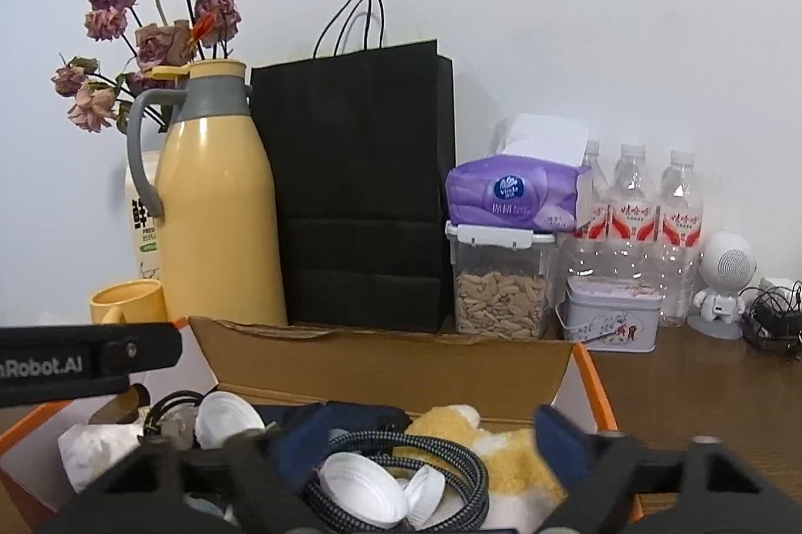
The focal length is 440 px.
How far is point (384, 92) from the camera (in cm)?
43.0
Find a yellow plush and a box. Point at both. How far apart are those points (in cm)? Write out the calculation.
Yellow plush: pixel (525, 486), depth ≈ 18.6 cm
Box: pixel (502, 270), depth ≈ 44.7 cm
Offset in the image plane ≈ 12.5 cm
Depth offset = 44.7 - 18.6 = 26.1 cm
Distance = sqrt(offset in the image plane^2 + depth offset^2) = sqrt(12.5^2 + 26.1^2) = 28.9 cm
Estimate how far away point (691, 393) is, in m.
0.356
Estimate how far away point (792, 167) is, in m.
0.435
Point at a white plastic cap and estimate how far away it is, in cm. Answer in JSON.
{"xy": [678, 156], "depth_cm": 45.6}
